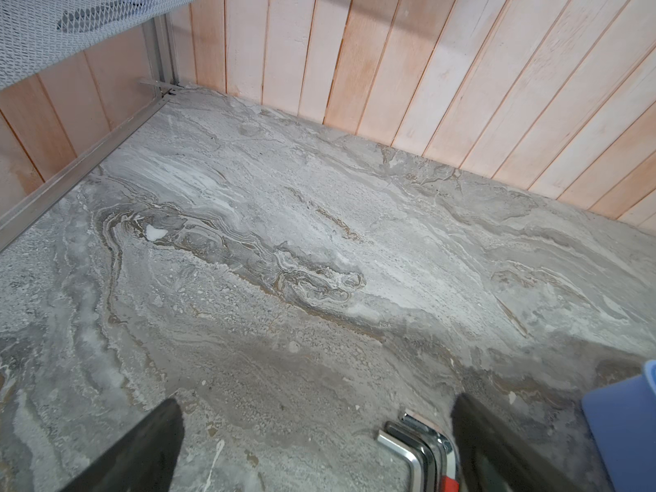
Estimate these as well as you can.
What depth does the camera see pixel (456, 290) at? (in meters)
approximately 0.339 meters
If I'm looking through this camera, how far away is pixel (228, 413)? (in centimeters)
approximately 20.5 centimeters
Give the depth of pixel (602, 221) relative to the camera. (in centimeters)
approximately 53.9 centimeters
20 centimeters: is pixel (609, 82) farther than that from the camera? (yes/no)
yes
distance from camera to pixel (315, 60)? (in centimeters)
approximately 47.0 centimeters
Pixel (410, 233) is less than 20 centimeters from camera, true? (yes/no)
no
